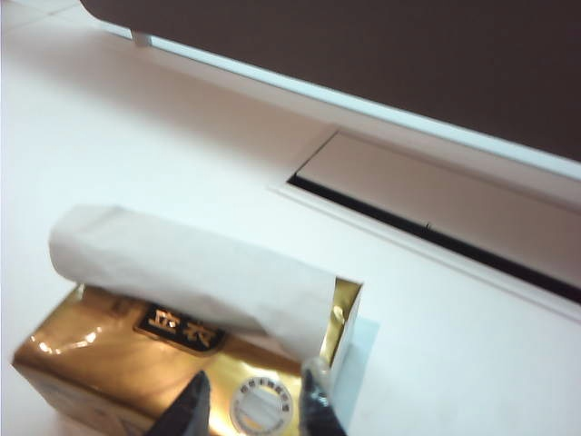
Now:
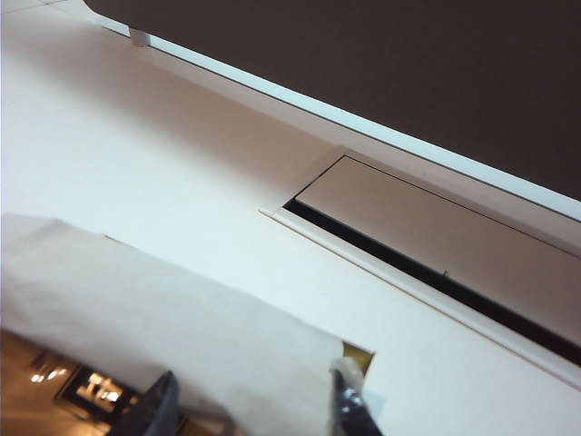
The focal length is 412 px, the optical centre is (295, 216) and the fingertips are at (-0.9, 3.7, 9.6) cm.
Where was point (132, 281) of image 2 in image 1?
[178, 244]
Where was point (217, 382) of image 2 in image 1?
[246, 302]
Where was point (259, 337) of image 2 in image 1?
[274, 273]
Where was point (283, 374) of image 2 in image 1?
[293, 295]
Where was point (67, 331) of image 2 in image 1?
[138, 280]
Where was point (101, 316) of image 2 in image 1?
[161, 268]
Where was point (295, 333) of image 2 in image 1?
[300, 271]
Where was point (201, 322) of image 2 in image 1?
[231, 267]
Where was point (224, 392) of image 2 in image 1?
[251, 307]
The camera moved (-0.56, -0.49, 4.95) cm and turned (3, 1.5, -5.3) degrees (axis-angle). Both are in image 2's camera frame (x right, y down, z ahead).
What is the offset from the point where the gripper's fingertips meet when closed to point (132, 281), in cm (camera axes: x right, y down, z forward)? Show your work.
In image 1: (178, 244)
Lens distortion: small
Without the rotation = (178, 244) rotated by (-3, -1.5, 5.3) degrees = (163, 254)
Parallax in x = 163 - 132 = 31 px
Pixels from centre = 163 - 295 = -132 px
Depth = (focal length * move right - pixels from centre * move ahead) / parallax = (412 * (-0.56) - (-132) * 4.95) / 31 = (-230.72 - (-653.4)) / 31 = 422.68 / 31 = 13.6 cm
Right of the camera = (x - centre x) * depth / focal length = (132 - 295) * 13.6 / 412 = -5.4 cm
Down from the camera = (y - centre y) * depth / focal length = (281 - 216) * 13.6 / 412 = 2.1 cm
Offset = (right, down, depth) - fingertips = (-5.4, 2.1, 13.6) - (-0.9, 3.7, 9.6) = (-4.5, -1.6, 4.0) cm
Would the fingertips close on that exact spot? no
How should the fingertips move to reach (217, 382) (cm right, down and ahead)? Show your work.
In image 1: (246, 302)
Lens distortion: small
Without the rotation = (246, 302) rotated by (-3, -1.5, 5.3) degrees = (225, 320)
Parallax in y = 320 - 382 = -62 px
Pixels from centre = 320 - 216 = 104 px
Depth = (focal length * move down - pixels from centre * move ahead) / parallax = (412 * (-0.49) - 104 * 4.95) / (-62) = (-201.88 - 514.8) / (-62) = -716.68 / (-62) = 11.6 cm
Right of the camera = (x - centre x) * depth / focal length = (217 - 295) * 11.6 / 412 = -2.2 cm
Down from the camera = (y - centre y) * depth / focal length = (382 - 216) * 11.6 / 412 = 4.7 cm
Offset = (right, down, depth) - fingertips = (-2.2, 4.7, 11.6) - (-0.9, 3.7, 9.6) = (-1.3, 1.0, 2.0) cm
Would the fingertips close on that exact spot? no
